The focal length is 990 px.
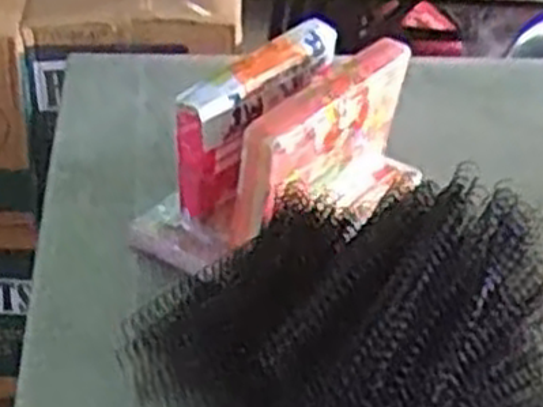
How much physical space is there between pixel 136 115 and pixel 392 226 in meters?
0.404

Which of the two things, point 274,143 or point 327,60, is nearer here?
point 274,143

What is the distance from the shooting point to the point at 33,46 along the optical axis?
1.344 meters

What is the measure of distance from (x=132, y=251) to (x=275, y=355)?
0.234 meters

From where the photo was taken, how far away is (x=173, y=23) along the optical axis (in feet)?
4.309

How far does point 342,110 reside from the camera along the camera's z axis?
25.43 inches

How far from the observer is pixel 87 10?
1.375 meters

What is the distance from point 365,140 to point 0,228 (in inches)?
36.62

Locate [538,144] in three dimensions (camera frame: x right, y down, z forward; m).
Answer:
(0.220, -0.047, 0.851)

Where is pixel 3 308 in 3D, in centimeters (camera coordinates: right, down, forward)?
(-42.4, 16.4, 152.4)

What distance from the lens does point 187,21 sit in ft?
4.257

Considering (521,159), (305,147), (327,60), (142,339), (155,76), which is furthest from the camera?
(155,76)

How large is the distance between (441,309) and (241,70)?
0.817 feet

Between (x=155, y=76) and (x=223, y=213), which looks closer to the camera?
(x=223, y=213)

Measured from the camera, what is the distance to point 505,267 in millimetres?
542

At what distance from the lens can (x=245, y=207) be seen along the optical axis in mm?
647

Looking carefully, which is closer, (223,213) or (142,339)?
(142,339)

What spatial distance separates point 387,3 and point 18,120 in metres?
0.591

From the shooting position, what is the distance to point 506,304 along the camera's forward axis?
1.746 ft

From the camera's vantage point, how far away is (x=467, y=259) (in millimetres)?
524

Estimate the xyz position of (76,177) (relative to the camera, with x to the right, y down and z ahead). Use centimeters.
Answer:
(-15.1, -2.0, 75.9)

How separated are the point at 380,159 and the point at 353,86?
102 millimetres

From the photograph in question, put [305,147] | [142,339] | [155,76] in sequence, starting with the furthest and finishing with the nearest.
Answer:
[155,76] > [305,147] > [142,339]
